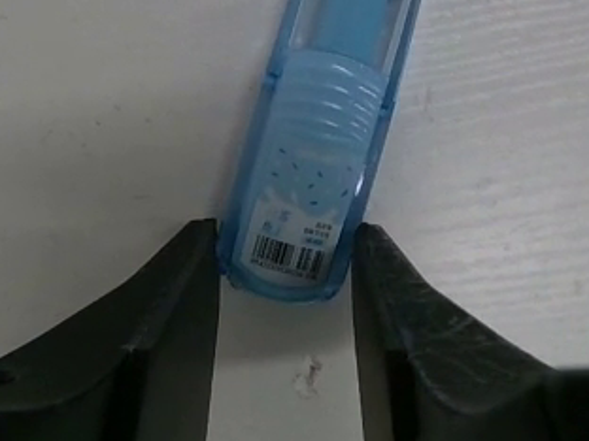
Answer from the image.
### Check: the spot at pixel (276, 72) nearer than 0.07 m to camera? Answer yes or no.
no

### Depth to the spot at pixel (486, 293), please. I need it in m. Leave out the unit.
0.158

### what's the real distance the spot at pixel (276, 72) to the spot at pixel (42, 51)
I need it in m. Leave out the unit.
0.046

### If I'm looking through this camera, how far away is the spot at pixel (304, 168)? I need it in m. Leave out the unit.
0.134

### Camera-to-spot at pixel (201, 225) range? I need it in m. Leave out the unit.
0.139

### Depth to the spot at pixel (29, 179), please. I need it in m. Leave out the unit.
0.150

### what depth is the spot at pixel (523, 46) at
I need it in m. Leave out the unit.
0.141

